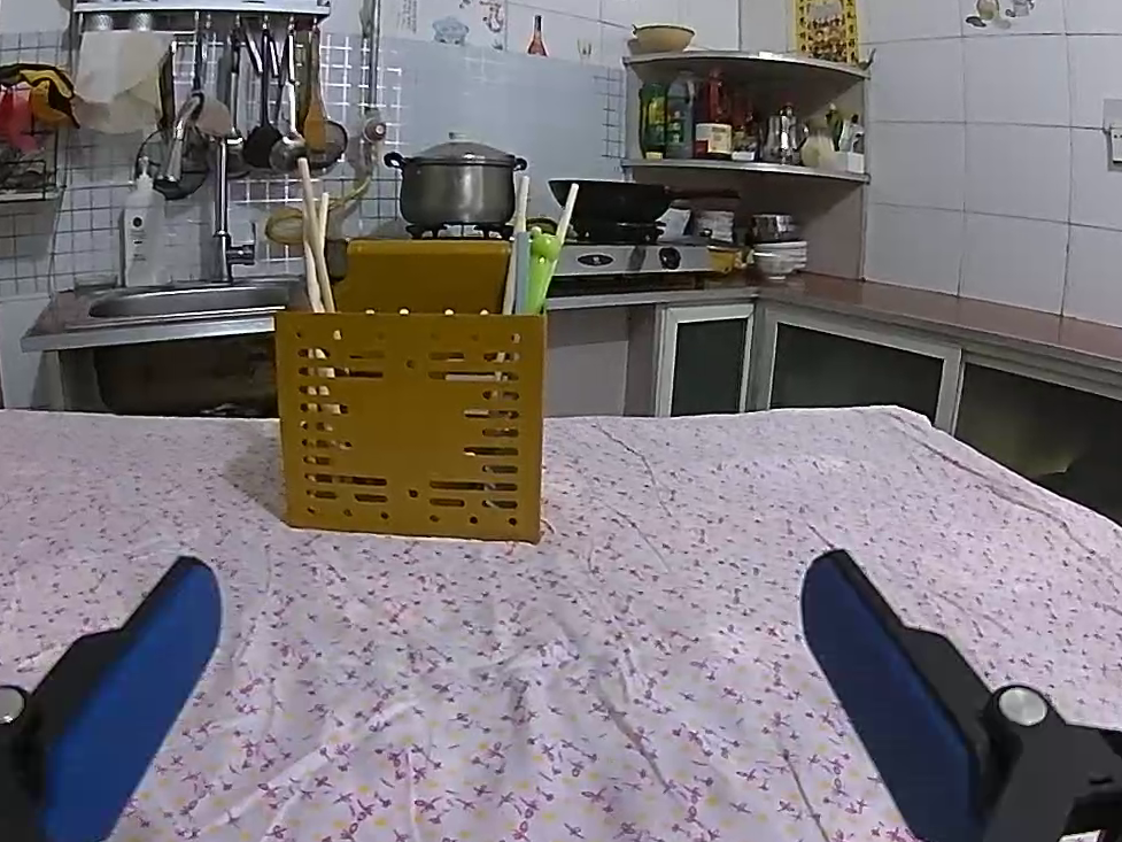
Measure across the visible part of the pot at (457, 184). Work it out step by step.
Actual size ≈ 23.1 cm
Edges: (400, 185), (514, 182)
Apparent size = √((514 - 400)² + (185 - 182)²) = 114 px
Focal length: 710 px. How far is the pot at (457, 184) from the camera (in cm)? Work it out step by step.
Distance = focal length × actual size / apparent size = 710 × 23.1 / 114 = 143.9 cm
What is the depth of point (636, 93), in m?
2.017
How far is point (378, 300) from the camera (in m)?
0.443
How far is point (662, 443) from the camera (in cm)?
53.1
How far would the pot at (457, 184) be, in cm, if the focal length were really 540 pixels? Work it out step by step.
Distance = focal length × actual size / apparent size = 540 × 23.1 / 114 = 109.4 cm
